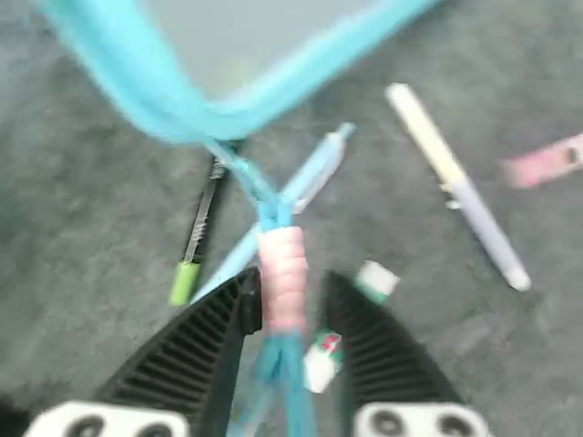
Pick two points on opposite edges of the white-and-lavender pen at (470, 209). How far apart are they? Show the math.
Real span ≈ 14.7 cm
Edge pixels: (391, 84), (522, 290)
Apparent span = √((522 − 391)² + (290 − 84)²) = 244 px
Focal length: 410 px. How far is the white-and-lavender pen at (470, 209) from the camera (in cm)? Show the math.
Depth = focal length × real span / apparent span = 410 × 14.7 / 244 = 24.7 cm
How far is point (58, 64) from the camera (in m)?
0.213
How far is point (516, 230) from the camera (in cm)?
25.2
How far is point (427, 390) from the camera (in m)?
0.083
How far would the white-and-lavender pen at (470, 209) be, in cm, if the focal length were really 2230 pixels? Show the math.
Depth = focal length × real span / apparent span = 2230 × 14.7 / 244 = 134.3 cm
